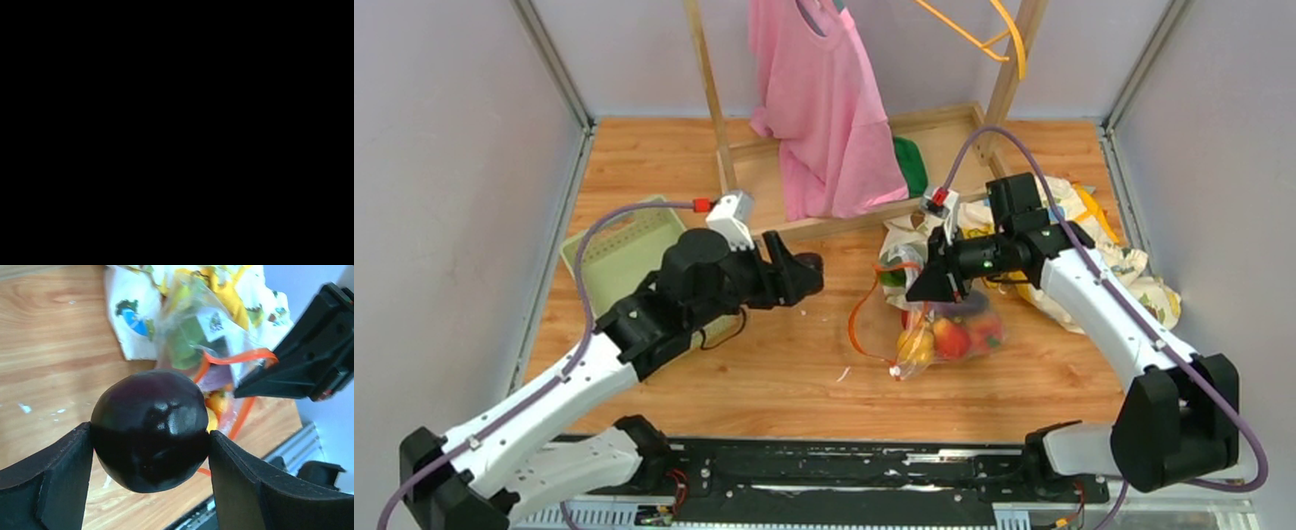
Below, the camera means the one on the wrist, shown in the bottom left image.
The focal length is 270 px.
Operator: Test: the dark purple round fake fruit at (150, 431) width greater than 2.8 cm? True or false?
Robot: true
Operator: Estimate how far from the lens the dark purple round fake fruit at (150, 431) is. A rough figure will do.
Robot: 12 cm or so.
